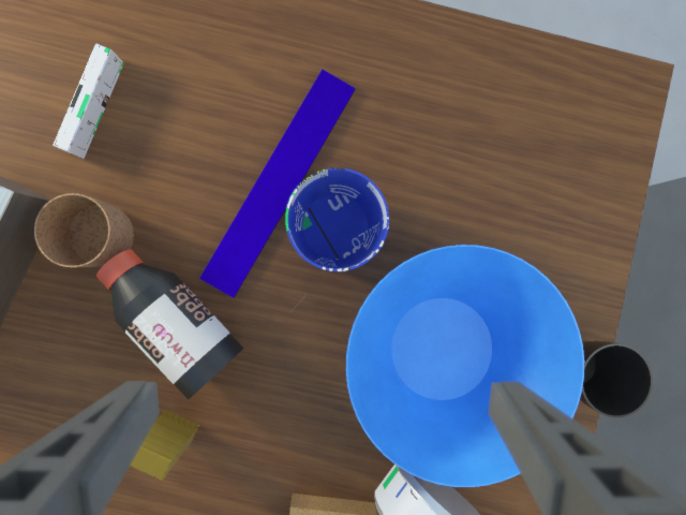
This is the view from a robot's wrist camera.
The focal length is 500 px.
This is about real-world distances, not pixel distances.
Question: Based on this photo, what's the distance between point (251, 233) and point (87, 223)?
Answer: 12.4 centimeters

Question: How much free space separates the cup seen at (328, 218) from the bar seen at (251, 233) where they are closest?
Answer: 1.2 centimeters

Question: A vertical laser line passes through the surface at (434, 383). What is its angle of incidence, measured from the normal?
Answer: 0 degrees

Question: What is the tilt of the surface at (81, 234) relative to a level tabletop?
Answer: 0 degrees

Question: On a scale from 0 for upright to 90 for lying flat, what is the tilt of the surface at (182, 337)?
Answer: 74 degrees

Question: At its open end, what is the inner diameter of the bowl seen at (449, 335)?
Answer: 15.4 centimeters

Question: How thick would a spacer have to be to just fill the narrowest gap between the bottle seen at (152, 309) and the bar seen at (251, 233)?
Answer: 1.3 centimeters

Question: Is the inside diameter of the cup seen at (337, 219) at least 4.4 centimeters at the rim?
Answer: Yes

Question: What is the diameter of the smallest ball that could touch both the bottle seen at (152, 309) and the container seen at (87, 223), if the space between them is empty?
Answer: 0.5 centimeters

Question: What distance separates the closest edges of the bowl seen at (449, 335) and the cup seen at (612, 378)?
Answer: 1.0 centimeters

